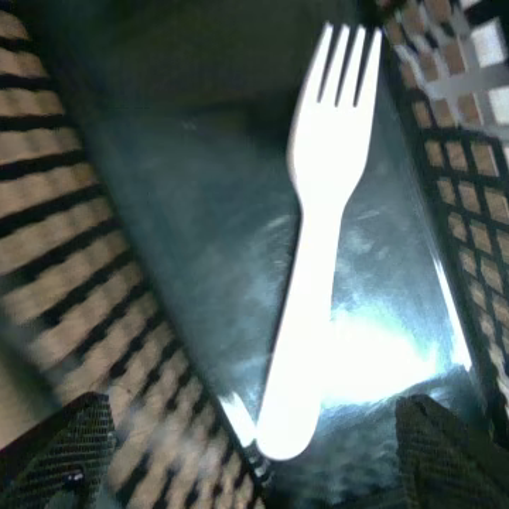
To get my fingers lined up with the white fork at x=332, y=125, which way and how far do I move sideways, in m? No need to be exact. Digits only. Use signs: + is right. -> 0.03
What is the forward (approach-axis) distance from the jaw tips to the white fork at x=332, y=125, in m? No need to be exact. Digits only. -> 0.09
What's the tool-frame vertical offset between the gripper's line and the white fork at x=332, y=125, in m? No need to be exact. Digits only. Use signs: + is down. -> -0.04
